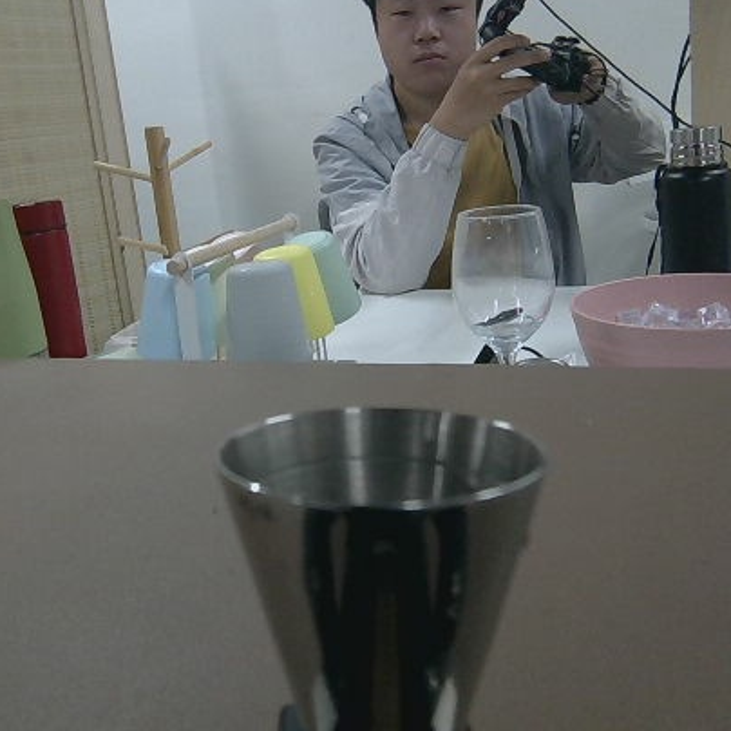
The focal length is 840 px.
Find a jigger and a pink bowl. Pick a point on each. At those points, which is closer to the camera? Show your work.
Jigger: pixel (380, 518), depth ≈ 13.6 cm
Pink bowl: pixel (722, 350), depth ≈ 61.0 cm
Comparison: 13.6 < 61.0
Closer to the camera: jigger
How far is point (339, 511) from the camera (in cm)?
13.6
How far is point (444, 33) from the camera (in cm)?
130.7
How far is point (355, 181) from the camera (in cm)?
140.5
